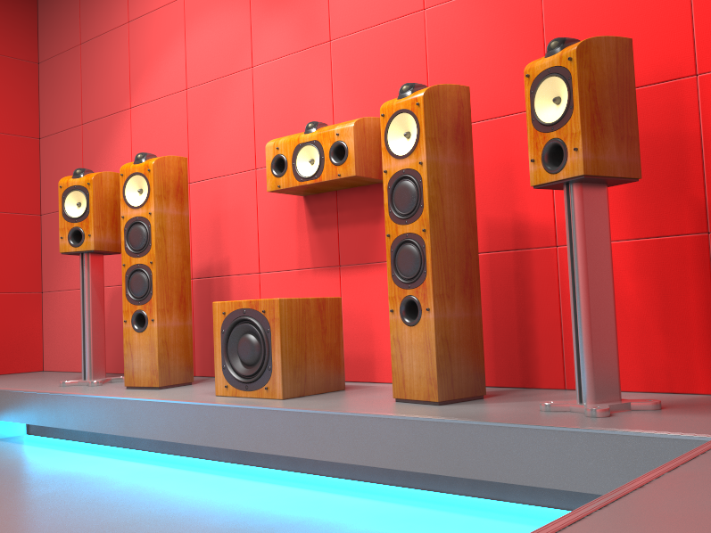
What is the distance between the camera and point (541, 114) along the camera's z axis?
2277 millimetres

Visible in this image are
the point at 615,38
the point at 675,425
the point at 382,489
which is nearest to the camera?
the point at 675,425

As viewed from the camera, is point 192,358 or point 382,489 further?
point 192,358

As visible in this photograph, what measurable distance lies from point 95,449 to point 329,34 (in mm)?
2086

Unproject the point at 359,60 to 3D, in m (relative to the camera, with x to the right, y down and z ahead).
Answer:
(0.01, -0.89, 3.39)

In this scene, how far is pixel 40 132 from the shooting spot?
5.05 metres

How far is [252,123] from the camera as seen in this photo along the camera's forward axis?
3.79 m

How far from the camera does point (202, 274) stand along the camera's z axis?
401cm

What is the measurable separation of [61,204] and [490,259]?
6.98ft

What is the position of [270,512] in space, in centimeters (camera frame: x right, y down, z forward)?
(-24, 69, 222)

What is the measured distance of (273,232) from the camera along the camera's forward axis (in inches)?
145

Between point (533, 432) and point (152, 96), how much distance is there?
310cm

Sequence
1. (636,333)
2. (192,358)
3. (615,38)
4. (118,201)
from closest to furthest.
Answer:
1. (615,38)
2. (636,333)
3. (192,358)
4. (118,201)

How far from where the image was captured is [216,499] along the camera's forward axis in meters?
2.39

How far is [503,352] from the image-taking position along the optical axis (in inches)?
115

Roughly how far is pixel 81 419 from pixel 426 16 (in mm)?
2180

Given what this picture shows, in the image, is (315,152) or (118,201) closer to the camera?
(315,152)

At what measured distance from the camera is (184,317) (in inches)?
139

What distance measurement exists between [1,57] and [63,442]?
263cm

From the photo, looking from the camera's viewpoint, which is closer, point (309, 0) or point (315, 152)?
point (315, 152)

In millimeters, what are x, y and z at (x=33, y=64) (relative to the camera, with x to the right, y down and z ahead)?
(-2093, -1313, 5058)

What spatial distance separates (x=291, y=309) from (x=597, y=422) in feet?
3.99

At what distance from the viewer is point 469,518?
2091mm
